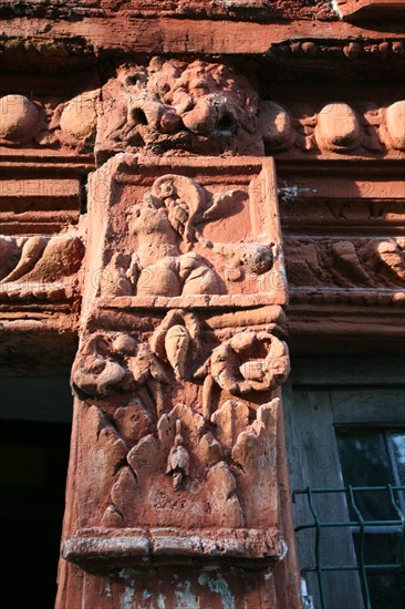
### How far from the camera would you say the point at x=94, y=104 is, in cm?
158.9 cm

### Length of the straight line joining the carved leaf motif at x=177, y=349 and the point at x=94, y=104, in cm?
50.3 cm

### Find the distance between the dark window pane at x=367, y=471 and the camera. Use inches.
60.0 in

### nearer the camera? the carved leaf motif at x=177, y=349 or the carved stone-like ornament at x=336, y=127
the carved leaf motif

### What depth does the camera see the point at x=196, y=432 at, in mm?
1264 mm

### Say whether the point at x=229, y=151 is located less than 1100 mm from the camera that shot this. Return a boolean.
false

